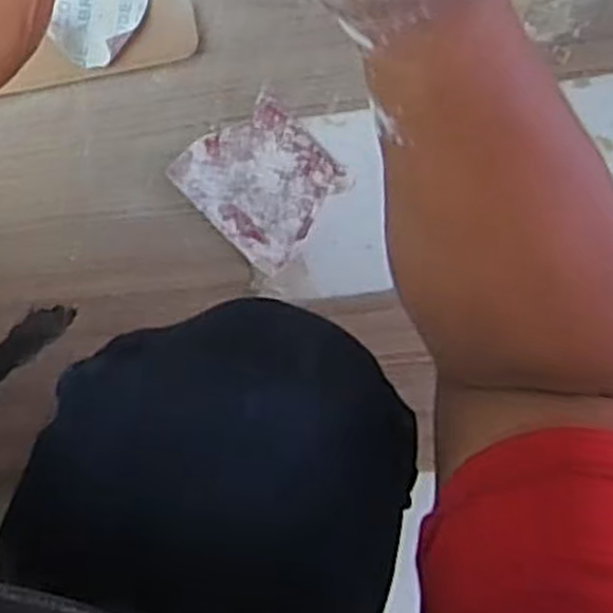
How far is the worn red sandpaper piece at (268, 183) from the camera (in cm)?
69.2
